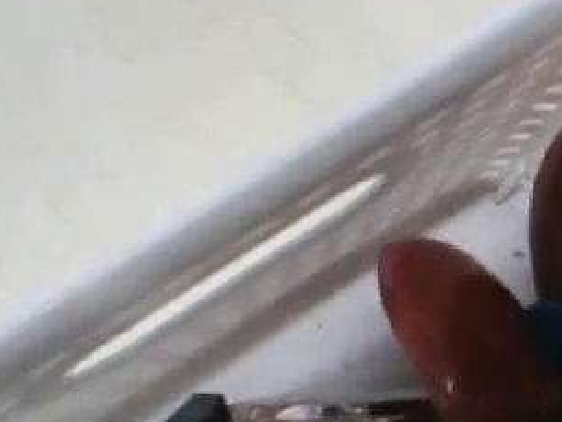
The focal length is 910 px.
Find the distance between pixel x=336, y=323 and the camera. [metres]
About 0.192 m from the camera.
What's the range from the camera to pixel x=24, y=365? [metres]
About 0.189 m.
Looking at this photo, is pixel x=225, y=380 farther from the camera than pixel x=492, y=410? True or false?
True.
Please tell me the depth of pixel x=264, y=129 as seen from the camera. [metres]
0.198 m or so.
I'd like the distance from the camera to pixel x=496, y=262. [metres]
Pixel x=496, y=262 sits about 0.195 m away.
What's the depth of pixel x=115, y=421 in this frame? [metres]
Close to 0.188 m.
